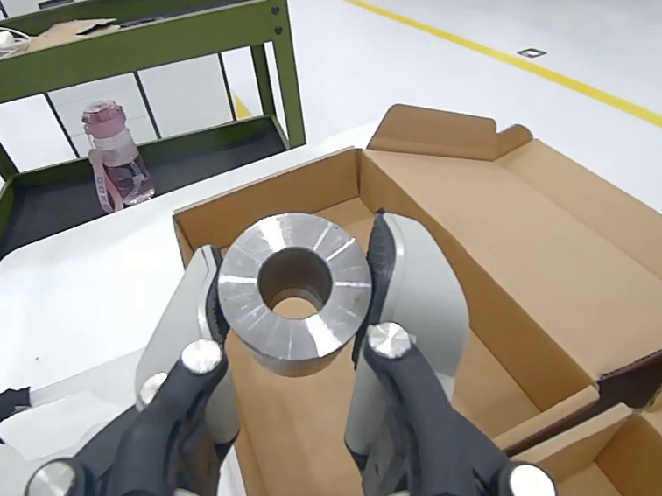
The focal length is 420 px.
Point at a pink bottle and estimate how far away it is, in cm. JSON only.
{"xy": [124, 180], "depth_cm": 87.4}
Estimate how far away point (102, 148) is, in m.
0.82
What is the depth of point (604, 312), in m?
0.30
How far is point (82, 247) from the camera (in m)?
0.52
